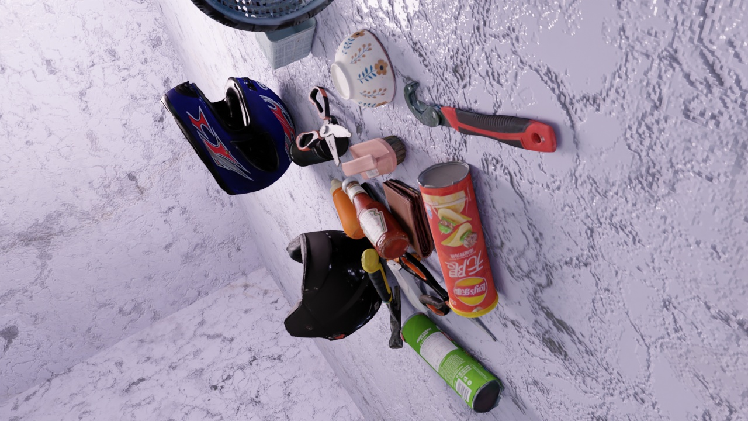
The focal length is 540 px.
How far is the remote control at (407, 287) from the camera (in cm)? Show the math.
Opposite edges: (394, 260), (424, 313)
Real span across the line of sight ≈ 11.9 cm
Apparent span = √((424 − 394)² + (313 − 260)²) = 61 px
Distance from the camera = focal length × real span / apparent span = 540 × 11.9 / 61 = 105.3 cm
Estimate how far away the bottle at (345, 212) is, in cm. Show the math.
Opposite edges: (334, 178), (356, 239)
Real span across the line of sight ≈ 13.8 cm
Apparent span = √((356 − 334)² + (239 − 178)²) = 65 px
Distance from the camera = focal length × real span / apparent span = 540 × 13.8 / 65 = 114.6 cm
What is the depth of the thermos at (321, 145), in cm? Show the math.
Opposite edges: (299, 166), (349, 136)
Real span across the line of sight ≈ 12.3 cm
Apparent span = √((349 − 299)² + (166 − 136)²) = 58 px
Distance from the camera = focal length × real span / apparent span = 540 × 12.3 / 58 = 114.5 cm
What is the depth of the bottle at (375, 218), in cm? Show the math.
Opposite edges: (344, 180), (401, 255)
Real span across the line of sight ≈ 16.9 cm
Apparent span = √((401 − 344)² + (255 − 180)²) = 94 px
Distance from the camera = focal length × real span / apparent span = 540 × 16.9 / 94 = 97.1 cm
